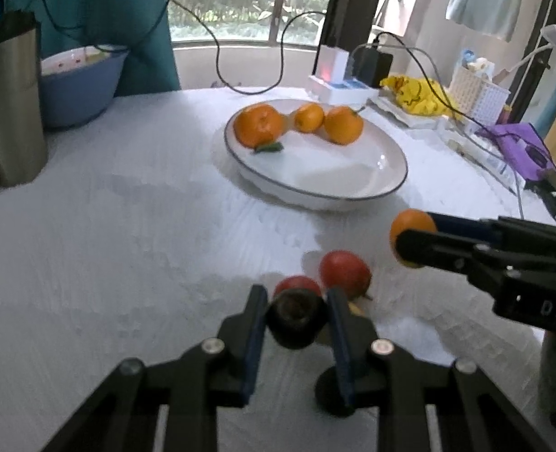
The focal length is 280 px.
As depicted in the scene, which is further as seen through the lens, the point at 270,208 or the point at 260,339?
the point at 270,208

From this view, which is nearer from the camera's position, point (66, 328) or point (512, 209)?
point (66, 328)

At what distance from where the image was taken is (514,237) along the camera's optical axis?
0.13 meters

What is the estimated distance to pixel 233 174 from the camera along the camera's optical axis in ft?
0.79

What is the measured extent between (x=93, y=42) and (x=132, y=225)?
32.4 centimetres

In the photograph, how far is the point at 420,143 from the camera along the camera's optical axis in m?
0.34

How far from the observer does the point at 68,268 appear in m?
0.15

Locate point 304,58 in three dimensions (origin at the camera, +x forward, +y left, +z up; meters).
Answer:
(1.701, -0.172, 1.174)

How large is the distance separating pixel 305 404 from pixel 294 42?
84.99 inches

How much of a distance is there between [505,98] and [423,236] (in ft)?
1.69

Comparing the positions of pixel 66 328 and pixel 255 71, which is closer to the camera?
pixel 66 328

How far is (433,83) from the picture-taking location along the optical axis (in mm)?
398

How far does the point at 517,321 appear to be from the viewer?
72mm

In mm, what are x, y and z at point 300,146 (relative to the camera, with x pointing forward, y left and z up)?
(277, -23, 81)

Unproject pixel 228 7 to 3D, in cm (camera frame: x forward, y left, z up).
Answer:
(139.6, 35.2, 142.9)

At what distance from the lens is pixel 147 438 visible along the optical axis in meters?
0.05

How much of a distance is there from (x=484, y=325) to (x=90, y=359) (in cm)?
26.9

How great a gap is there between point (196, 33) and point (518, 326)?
2.04 m

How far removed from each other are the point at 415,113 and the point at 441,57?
2.01 meters

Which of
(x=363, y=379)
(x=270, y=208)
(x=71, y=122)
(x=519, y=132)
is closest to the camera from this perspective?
(x=363, y=379)

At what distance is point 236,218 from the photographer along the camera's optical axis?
205 mm

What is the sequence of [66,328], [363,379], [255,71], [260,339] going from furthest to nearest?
[255,71], [66,328], [260,339], [363,379]

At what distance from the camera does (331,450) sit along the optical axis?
0.346ft
